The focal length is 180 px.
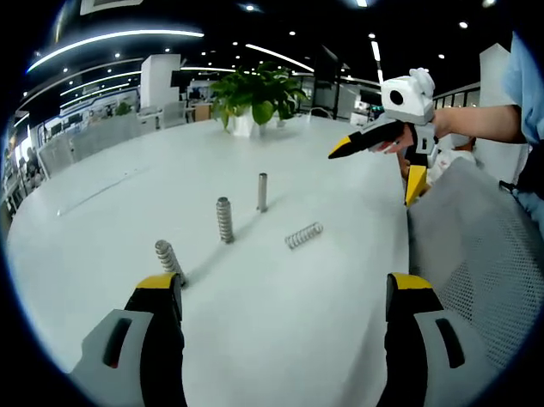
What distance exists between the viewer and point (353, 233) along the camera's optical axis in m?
0.24

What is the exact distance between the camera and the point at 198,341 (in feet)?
0.36

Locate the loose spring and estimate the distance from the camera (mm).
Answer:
(304, 235), 222 mm

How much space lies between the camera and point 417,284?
0.07 metres

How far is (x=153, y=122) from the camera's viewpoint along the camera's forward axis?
235.3 cm

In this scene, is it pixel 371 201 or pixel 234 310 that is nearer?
pixel 234 310

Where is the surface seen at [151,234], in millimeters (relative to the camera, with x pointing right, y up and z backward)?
(-167, -45, -210)

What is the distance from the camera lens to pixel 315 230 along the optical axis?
229 mm

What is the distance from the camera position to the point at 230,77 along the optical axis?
0.58 metres

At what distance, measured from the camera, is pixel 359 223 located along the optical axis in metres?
0.25

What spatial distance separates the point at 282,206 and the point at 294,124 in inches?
34.49

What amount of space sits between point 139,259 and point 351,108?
618.2 centimetres

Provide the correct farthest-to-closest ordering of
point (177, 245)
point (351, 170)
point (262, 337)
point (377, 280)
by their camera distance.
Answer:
point (351, 170)
point (177, 245)
point (377, 280)
point (262, 337)

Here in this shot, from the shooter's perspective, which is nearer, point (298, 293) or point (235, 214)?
point (298, 293)

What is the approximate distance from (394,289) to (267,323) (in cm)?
10.7

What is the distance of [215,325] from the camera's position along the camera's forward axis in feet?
0.41

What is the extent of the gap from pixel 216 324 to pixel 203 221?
149 mm

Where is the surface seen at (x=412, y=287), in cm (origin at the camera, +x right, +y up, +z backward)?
(7.6, -4.7, -7.0)
